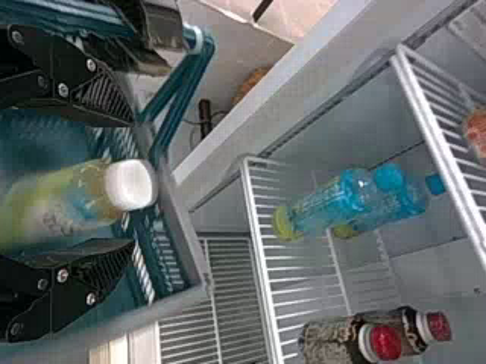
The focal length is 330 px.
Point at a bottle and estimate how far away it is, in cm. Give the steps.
Pixel: (340, 340)
Edges: (298, 340), (400, 340)
Span in pixels = 400 − 298 = 102 px
Physical span ≈ 13.4 cm
Distance = focal length × physical span / span in pixels = 330 × 13.4 / 102 = 43.4 cm
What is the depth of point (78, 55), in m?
0.134
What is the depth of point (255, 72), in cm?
146.8
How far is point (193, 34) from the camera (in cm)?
23.4
